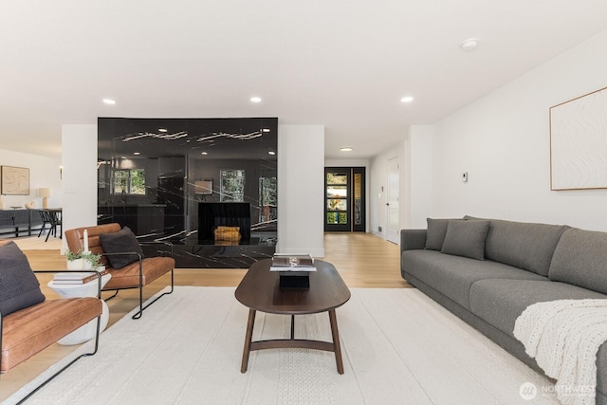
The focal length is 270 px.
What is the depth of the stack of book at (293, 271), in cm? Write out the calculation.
Opposite edges: (269, 270), (316, 270)
Physical span ≈ 34.1 cm
Span in pixels = 316 - 269 = 47 px
Distance from the camera = focal length * physical span / span in pixels = 270 * 34.1 / 47 = 195.9 cm
